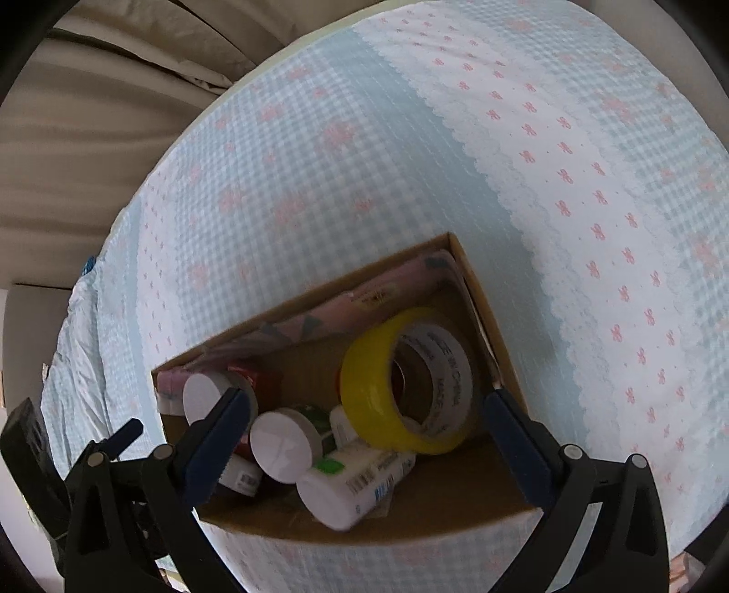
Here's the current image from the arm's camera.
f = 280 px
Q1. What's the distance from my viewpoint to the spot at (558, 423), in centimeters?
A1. 17.3

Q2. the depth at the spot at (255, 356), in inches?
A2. 10.5

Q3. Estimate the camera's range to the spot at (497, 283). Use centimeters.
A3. 20.4

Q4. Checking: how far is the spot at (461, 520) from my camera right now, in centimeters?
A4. 12.3

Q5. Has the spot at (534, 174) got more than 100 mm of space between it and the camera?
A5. Yes

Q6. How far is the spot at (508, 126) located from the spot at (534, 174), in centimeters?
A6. 5.8

